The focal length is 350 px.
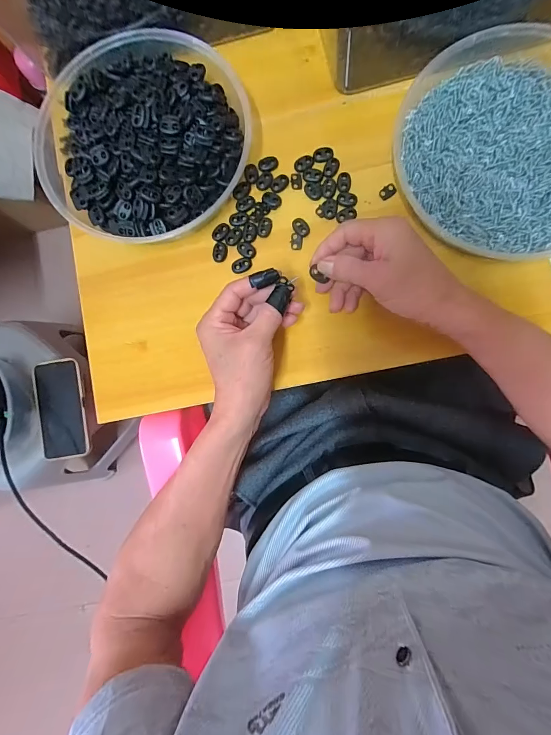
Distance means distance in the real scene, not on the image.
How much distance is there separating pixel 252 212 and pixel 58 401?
511mm

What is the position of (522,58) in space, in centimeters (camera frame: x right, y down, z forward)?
(25.0, -31.4, 35.1)

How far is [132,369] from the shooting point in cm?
38.5

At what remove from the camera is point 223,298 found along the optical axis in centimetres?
30.8

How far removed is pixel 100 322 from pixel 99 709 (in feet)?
1.068

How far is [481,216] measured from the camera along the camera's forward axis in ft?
1.144

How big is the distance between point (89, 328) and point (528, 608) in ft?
1.471

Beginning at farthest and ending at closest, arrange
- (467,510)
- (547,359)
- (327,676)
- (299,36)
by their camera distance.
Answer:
(299,36), (467,510), (547,359), (327,676)

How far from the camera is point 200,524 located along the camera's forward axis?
326 millimetres

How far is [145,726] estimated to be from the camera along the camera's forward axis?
22.5 cm

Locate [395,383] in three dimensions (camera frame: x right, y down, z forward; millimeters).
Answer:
(145, 19, 416)

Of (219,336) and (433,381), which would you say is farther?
(433,381)

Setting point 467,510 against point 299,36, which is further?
point 299,36

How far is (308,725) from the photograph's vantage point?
0.186m

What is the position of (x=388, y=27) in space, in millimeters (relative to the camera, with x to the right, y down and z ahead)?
(104, -313, 318)

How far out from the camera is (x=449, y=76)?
1.144ft

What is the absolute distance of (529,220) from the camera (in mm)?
342

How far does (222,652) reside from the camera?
255 mm

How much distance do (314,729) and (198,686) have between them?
91 millimetres

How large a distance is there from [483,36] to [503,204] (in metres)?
0.159

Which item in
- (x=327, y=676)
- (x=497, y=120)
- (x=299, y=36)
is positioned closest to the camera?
(x=327, y=676)

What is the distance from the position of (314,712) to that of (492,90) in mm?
527

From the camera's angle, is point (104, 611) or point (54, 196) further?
point (54, 196)
